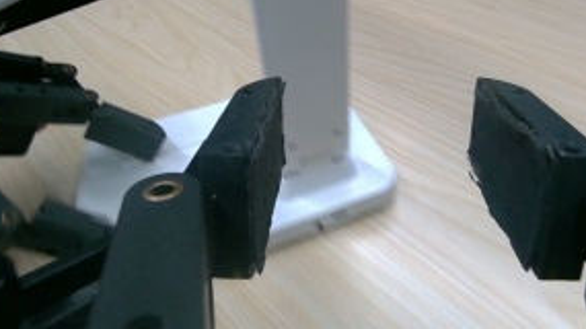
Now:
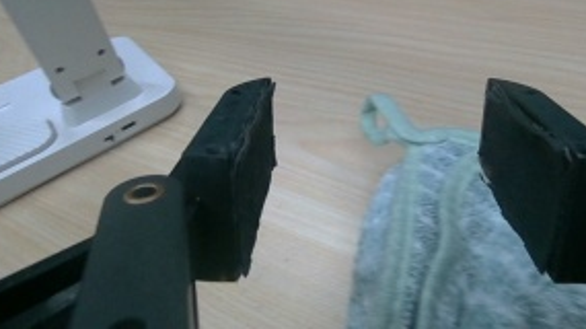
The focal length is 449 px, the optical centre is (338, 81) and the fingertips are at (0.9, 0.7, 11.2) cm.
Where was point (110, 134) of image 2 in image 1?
[318, 219]
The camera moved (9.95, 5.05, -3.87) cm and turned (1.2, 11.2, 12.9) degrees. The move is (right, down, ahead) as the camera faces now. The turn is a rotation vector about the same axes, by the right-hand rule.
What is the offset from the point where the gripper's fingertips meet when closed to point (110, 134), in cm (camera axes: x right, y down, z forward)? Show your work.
Same point in image 1: (318, 219)
Lens distortion: small
Corrected for the turn = (318, 219) rotated by (-1.2, -11.2, -12.9) degrees = (262, 243)
Shift in x = 262 - 110 = 152 px
Pixels from centre = 262 - 338 = -76 px
Depth = (focal length * move right - pixels from centre * move ahead) / shift = (449 * 9.95 - (-76) * (-3.87)) / 152 = (4467.55 - 294.12) / 152 = 4173.43 / 152 = 27.5 cm
Right of the camera = (x - centre x) * depth / focal length = (110 - 338) * 27.5 / 449 = -14.0 cm
Down from the camera = (y - centre y) * depth / focal length = (134 - 81) * 27.5 / 449 = 3.2 cm
From the fingertips = (right, down, depth) - fingertips = (-14.0, 3.2, 27.5) - (0.9, 0.7, 11.2) = (-14.9, 2.5, 16.3) cm
Between the fingers? no
